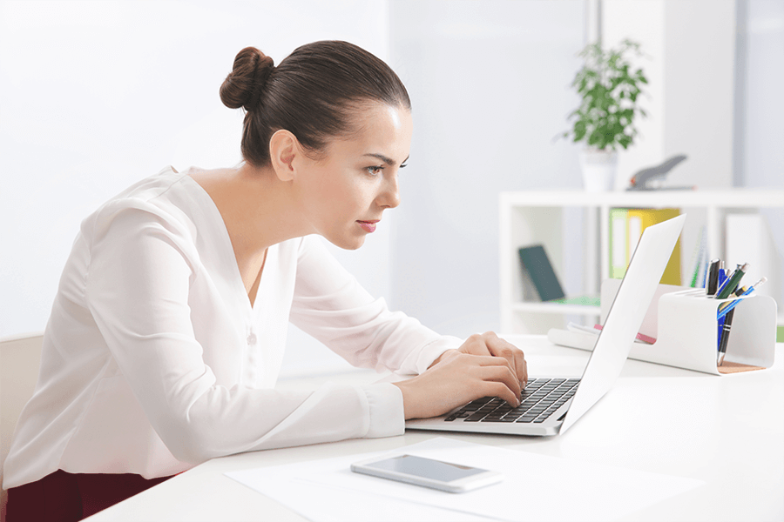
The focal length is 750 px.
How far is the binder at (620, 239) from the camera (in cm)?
307.2
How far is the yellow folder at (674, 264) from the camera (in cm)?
298.2
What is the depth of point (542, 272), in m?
3.252
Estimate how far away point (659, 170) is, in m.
2.999
